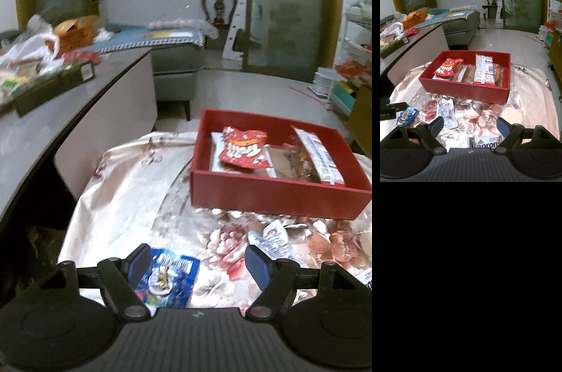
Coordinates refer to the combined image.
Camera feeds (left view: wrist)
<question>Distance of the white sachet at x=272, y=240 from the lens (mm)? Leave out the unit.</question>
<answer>241</answer>
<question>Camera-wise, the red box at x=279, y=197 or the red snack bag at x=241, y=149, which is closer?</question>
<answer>red box</answer>
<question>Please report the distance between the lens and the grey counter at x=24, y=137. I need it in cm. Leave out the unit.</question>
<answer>24.9</answer>
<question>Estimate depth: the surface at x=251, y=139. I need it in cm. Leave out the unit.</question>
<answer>31.8</answer>
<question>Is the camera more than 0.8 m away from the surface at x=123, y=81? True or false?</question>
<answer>False.</answer>
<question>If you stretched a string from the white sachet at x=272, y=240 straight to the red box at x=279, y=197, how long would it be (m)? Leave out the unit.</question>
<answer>0.057</answer>
